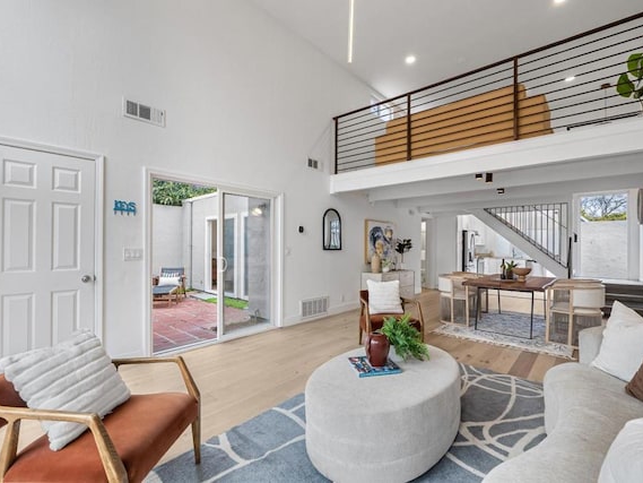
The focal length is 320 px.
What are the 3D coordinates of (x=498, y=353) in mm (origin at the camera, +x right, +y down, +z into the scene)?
(2209, 1388, 3874)

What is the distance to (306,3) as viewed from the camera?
4729 mm

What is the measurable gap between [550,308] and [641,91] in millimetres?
2731

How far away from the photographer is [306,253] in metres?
5.64

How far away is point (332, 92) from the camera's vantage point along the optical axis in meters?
6.19

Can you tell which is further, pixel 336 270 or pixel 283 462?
pixel 336 270

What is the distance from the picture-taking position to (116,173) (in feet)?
11.5

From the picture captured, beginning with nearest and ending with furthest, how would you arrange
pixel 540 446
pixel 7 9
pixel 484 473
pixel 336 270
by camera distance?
1. pixel 540 446
2. pixel 484 473
3. pixel 7 9
4. pixel 336 270

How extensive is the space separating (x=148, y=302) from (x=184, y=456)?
2.12 metres

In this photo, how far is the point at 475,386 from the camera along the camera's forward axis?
2.95m

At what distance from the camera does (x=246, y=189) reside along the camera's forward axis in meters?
4.76

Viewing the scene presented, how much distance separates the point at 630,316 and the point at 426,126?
365cm

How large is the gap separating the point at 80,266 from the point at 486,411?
398 centimetres

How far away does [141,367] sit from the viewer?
11.8 feet

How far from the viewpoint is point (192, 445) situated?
7.17ft

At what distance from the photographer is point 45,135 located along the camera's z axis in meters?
3.07

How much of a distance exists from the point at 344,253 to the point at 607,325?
4480 millimetres

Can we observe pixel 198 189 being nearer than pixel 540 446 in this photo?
No

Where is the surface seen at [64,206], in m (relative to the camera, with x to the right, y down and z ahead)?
(-2.51, -0.34, 3.17)

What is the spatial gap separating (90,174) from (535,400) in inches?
185

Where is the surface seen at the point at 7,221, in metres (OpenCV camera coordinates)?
(-2.76, -0.18, 2.86)

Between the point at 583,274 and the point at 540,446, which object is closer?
the point at 540,446

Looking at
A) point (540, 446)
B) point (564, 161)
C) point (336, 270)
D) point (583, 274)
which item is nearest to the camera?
point (540, 446)
